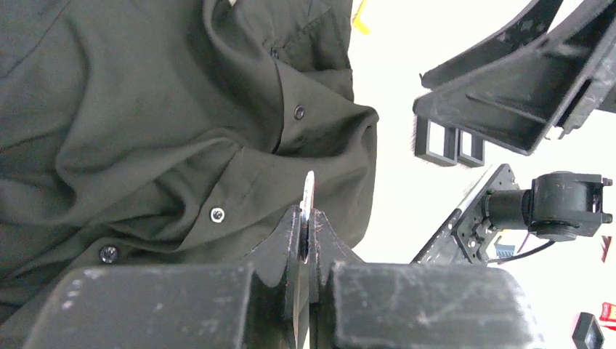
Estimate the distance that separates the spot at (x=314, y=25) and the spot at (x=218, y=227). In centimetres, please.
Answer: Approximately 20.1 cm.
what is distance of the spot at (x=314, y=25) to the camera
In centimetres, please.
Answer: The camera is 28.8 cm from the spot at (x=314, y=25).
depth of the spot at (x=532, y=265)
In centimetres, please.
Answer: Maybe 56.8 cm.
